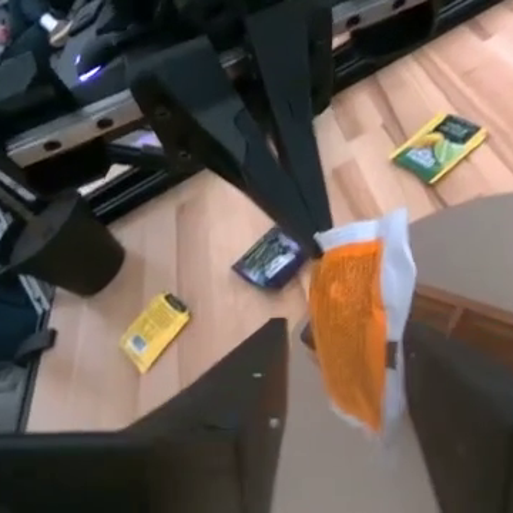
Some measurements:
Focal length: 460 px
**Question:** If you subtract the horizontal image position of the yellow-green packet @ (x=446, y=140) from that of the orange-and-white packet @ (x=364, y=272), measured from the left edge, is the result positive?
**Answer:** no

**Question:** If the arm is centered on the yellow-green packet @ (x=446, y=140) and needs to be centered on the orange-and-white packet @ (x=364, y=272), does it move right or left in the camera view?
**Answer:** left

